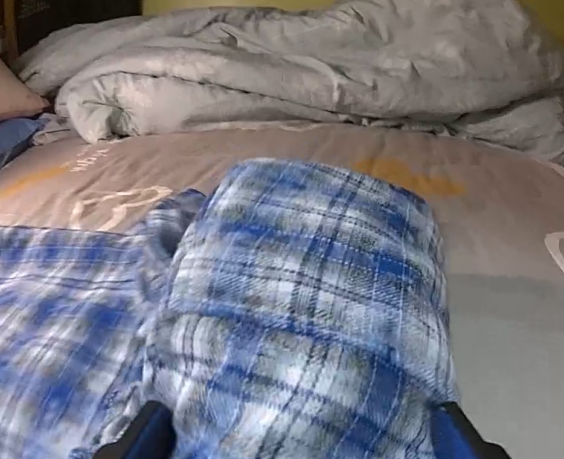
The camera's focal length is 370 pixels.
The 3D distance between the spot at pixel (479,371) and the spot at pixel (58,387) comes to 7.5 inches.
The distance between the lens and the spot at pixel (479,371) is 5.8 inches.
From where the picture was taken, the spot at pixel (322,256) is about 5.0 inches away.
The distance between the camera and the spot at pixel (227,319) comes out to 4.3 inches.
The actual distance between the spot at pixel (4,349) and the spot at pixel (227,111) is close to 22.0 inches.
The estimated depth of the spot at pixel (58,387) from the camera is 4.8 inches.
From the lens, the spot at pixel (4,349) is about 5.5 inches away.
Looking through the camera, the spot at pixel (227,111) is about 24.9 inches away.
